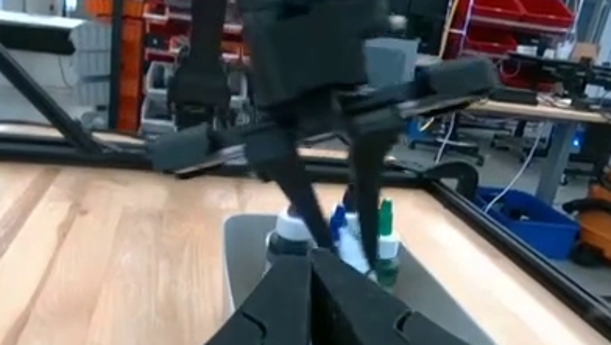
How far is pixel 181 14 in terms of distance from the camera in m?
2.339

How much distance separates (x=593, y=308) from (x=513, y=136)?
3.984 m

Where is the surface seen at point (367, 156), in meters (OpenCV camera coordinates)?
(0.031, -0.008, 0.267)

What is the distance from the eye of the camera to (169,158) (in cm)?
25.7

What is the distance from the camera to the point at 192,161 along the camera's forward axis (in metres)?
0.260

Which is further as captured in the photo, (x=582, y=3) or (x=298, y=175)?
(x=582, y=3)

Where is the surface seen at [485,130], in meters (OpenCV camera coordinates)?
(1.432, -0.336, 4.200)

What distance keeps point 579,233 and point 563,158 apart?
537mm

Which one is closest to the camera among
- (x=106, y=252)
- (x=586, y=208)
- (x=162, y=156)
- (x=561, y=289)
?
(x=162, y=156)

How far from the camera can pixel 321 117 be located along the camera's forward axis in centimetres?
26.5

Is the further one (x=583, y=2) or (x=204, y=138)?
(x=583, y=2)

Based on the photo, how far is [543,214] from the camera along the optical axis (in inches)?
111.90

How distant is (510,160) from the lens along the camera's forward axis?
4074 millimetres

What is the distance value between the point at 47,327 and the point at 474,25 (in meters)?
4.067

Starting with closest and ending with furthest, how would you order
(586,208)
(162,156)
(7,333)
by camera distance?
(162,156), (7,333), (586,208)

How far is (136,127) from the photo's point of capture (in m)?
2.548

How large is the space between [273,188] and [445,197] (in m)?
0.253

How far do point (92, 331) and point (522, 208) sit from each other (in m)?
2.893

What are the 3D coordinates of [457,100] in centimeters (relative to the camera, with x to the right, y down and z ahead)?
(7.7, -3.7, 26.8)

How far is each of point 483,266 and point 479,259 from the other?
0.041 ft

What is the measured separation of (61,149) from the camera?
0.666 meters

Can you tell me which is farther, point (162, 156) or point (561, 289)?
point (561, 289)

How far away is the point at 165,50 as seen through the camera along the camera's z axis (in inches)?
95.01
